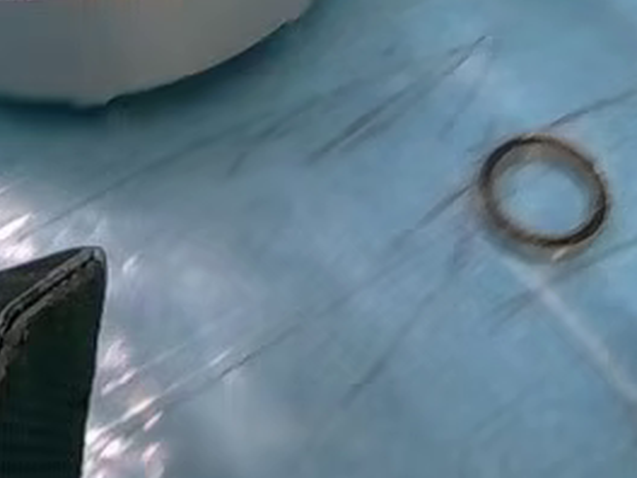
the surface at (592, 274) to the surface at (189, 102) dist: 0.07 metres
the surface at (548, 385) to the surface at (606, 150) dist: 0.04 metres
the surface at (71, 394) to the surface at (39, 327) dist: 0.01 metres
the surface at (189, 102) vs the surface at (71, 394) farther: The surface at (189, 102)
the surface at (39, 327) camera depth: 0.08 metres
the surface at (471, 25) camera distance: 0.16 metres
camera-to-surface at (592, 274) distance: 0.14 metres
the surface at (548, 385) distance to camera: 0.14 metres
